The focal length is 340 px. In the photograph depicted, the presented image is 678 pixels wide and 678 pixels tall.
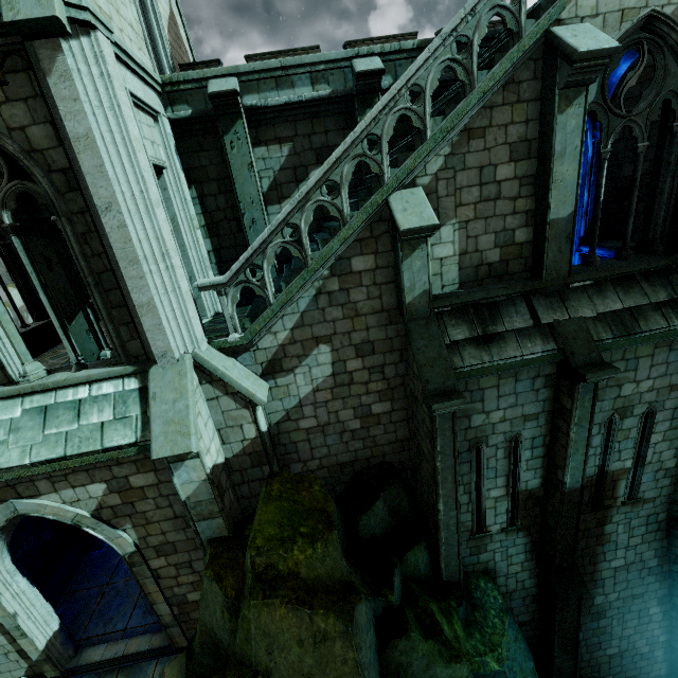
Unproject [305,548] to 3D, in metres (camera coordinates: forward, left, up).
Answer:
(6.02, 0.59, -3.72)

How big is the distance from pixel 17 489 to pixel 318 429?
6.10 meters

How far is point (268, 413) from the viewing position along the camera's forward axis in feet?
27.0

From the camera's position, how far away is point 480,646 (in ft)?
27.3

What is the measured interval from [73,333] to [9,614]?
21.5 feet

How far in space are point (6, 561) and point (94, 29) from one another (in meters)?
10.4

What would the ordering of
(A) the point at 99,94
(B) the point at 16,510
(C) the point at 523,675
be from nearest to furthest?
(A) the point at 99,94, (B) the point at 16,510, (C) the point at 523,675

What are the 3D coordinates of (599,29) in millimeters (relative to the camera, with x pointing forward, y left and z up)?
(6062, -4651, 5542)

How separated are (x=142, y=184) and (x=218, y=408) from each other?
14.5 feet

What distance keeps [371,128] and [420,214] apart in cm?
180

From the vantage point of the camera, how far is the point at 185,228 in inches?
320

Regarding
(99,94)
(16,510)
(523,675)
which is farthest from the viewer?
(523,675)

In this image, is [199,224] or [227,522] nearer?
[227,522]

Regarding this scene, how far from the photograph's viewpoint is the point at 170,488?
23.0ft

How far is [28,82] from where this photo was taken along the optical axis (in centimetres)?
504

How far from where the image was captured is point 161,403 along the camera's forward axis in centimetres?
626

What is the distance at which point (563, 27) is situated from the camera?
5.95 meters

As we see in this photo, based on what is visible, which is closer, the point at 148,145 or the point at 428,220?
the point at 428,220

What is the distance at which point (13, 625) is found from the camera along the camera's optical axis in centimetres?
771

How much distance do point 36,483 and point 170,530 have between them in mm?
2703

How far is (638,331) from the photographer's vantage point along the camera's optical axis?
7.20m

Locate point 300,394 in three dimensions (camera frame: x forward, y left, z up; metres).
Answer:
(8.16, 0.93, -1.34)

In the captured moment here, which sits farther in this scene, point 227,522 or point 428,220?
point 227,522
